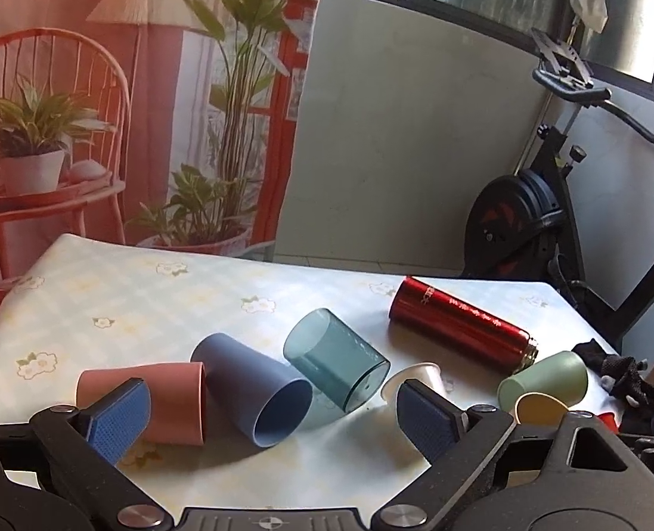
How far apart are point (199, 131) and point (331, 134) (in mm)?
625

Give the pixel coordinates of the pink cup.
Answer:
(158,400)

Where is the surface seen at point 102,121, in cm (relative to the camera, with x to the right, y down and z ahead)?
(-45.4, -30.4, 80.3)

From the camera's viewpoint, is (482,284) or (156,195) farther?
(156,195)

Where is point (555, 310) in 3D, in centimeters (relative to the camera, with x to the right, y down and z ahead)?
(42.2, 7.7, 73.9)

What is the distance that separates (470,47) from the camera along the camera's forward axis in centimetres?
145.2

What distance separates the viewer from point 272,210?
1.289m

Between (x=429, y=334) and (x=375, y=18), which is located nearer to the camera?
(x=429, y=334)

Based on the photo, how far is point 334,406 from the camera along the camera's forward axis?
17.30 inches

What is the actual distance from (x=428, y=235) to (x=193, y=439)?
1585mm

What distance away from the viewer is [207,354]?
394mm

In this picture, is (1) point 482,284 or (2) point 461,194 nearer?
(1) point 482,284

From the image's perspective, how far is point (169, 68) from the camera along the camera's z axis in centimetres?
85.3

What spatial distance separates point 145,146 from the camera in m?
0.912

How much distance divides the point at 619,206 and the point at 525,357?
3.690 feet

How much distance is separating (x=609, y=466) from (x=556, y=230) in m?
1.375

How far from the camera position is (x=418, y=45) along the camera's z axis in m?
1.416

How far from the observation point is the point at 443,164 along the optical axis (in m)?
1.660
